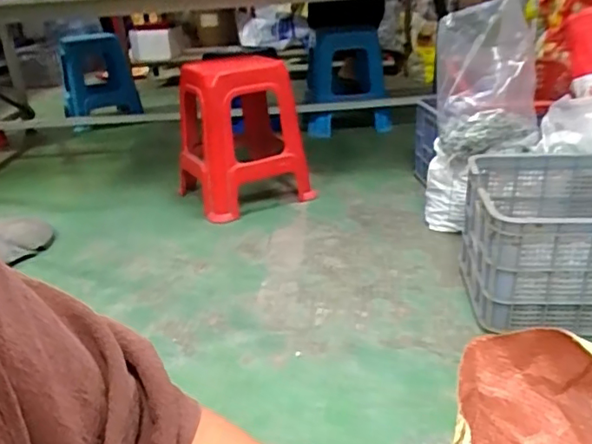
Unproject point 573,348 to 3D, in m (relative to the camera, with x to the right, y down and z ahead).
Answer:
(0.232, 0.106, 0.476)

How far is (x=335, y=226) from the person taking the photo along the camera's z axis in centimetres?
174.5

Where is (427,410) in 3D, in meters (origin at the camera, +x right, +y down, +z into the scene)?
(0.236, 0.340, 1.023)

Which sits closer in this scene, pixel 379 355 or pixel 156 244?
pixel 379 355

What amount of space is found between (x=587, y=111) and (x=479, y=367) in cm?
129.6

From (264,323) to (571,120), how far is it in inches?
41.10

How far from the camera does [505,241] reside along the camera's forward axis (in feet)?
3.75

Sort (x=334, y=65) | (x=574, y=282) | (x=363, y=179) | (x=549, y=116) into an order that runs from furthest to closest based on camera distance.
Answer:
(x=334, y=65)
(x=363, y=179)
(x=549, y=116)
(x=574, y=282)

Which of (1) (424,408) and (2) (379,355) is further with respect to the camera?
(2) (379,355)

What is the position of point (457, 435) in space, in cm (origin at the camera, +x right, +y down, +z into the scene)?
(12.9, 17.2, 45.7)

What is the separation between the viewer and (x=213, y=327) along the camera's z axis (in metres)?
1.29

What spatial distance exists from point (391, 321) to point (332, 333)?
13.8cm

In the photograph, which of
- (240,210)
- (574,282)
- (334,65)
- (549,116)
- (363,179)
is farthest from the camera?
(334,65)

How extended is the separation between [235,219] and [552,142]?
3.263 feet

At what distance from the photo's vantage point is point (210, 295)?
141.7cm

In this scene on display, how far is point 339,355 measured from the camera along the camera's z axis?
1.21m

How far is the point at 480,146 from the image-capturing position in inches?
64.84

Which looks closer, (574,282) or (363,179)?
(574,282)

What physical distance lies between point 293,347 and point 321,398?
0.17 m

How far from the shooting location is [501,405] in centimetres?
52.5

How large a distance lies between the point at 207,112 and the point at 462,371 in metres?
1.30

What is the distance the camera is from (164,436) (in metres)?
0.25

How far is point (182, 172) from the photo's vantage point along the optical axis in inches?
77.27
